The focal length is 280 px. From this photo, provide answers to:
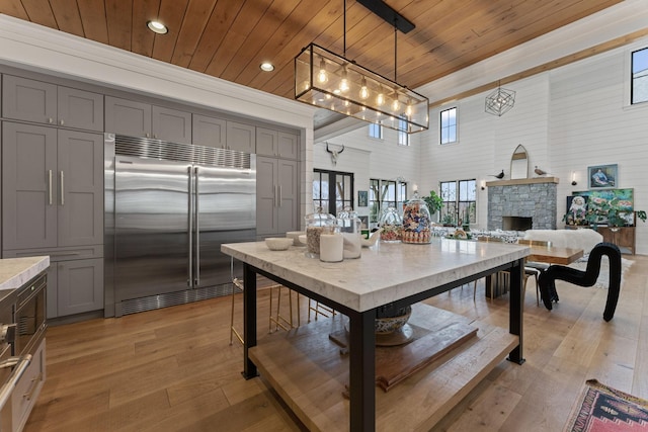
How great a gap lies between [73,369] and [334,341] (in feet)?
6.24

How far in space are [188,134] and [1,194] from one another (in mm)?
1730

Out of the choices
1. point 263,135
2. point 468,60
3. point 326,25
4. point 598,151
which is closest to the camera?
point 326,25

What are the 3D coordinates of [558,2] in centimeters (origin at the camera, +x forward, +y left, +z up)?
(212, -179, 164)

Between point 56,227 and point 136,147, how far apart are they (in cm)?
108

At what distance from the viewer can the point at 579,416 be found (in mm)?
1518

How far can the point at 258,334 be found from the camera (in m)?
2.55

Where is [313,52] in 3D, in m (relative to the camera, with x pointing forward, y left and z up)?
(1.84, 0.07, 1.09)

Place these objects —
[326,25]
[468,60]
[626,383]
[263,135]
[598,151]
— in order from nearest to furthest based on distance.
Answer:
[626,383]
[326,25]
[468,60]
[263,135]
[598,151]

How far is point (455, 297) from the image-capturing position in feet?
11.8

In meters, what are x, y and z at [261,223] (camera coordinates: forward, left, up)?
(3.98, 0.90, -0.10)

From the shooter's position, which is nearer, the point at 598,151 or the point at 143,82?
the point at 143,82

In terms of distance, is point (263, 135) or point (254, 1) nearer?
point (254, 1)

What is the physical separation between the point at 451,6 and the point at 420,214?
1685mm

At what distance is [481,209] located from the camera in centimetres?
1013

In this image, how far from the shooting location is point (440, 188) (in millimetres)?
11438

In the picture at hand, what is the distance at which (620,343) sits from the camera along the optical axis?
2.33m

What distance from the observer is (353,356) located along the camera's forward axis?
3.25 feet

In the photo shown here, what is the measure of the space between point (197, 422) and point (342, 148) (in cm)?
814

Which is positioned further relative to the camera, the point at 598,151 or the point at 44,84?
the point at 598,151

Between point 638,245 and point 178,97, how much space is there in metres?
10.7

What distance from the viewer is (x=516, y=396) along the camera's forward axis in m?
1.68

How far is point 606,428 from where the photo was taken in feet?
4.69
